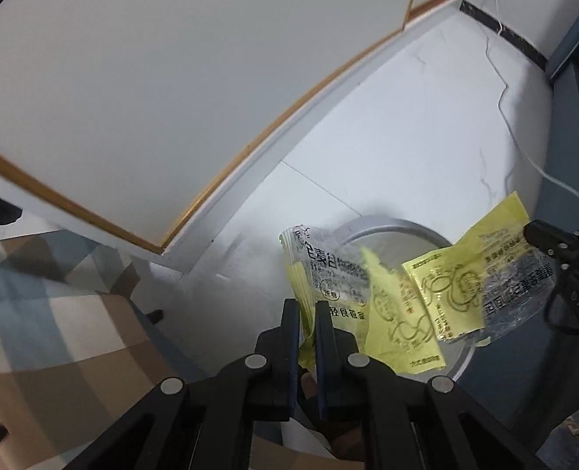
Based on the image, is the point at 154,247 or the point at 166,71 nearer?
the point at 166,71

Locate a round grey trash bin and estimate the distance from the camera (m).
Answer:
(397, 227), 0.263 m

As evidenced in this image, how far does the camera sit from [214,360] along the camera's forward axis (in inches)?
17.14

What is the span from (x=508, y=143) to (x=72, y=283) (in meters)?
0.93

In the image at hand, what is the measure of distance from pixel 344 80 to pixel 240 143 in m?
0.30

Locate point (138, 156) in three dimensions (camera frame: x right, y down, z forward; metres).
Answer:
(-0.159, -0.083, 0.243)

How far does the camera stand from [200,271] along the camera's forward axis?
0.48 meters

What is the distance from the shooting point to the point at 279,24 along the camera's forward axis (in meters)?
0.26

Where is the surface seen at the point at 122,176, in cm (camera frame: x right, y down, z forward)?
(-17.6, -6.2, 24.1)

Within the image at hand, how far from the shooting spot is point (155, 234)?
1.151ft

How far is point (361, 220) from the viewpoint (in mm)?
266

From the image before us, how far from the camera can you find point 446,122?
1.789ft

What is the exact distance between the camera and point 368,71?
566mm

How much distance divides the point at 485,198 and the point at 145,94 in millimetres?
641

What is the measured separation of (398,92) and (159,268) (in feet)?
2.25

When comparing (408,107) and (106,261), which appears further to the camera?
(408,107)

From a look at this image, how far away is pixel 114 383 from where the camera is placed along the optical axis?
155mm

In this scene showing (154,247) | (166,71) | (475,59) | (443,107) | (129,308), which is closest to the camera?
(166,71)
